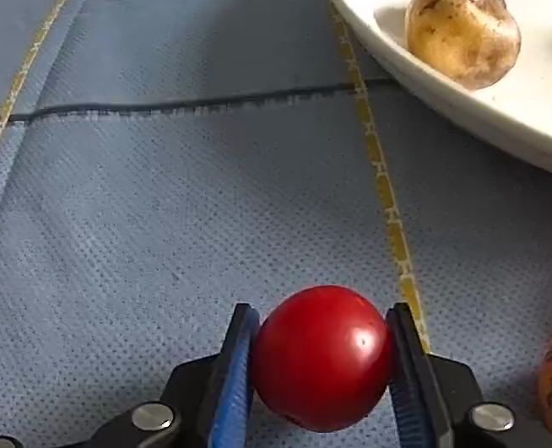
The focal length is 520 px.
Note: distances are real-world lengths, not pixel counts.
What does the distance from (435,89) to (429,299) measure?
6.6 cm

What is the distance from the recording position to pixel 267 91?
0.209m

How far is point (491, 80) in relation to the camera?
0.575 feet

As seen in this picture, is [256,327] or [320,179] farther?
[320,179]

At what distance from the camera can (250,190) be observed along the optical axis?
17.7 centimetres

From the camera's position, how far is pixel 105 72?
223 millimetres

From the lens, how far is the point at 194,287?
15.4 centimetres

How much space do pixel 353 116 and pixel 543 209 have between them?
0.264 feet

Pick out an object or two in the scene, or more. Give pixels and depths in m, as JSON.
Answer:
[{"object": "blue checked tablecloth", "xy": [73, 186], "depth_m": 0.181}, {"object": "round glossy red tomato", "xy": [322, 357], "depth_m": 0.101}]

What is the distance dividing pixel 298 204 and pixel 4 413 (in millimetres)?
115

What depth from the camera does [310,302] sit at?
10.9 centimetres

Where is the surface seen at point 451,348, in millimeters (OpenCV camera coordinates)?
(49, 36, 139)

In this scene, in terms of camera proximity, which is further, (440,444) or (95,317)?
(95,317)

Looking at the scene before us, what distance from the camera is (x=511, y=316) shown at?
5.61 inches

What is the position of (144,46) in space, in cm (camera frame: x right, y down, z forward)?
(-6.4, -8.4, 23.3)

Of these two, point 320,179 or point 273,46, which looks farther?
point 273,46

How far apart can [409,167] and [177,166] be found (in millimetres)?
83

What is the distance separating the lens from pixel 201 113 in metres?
0.202
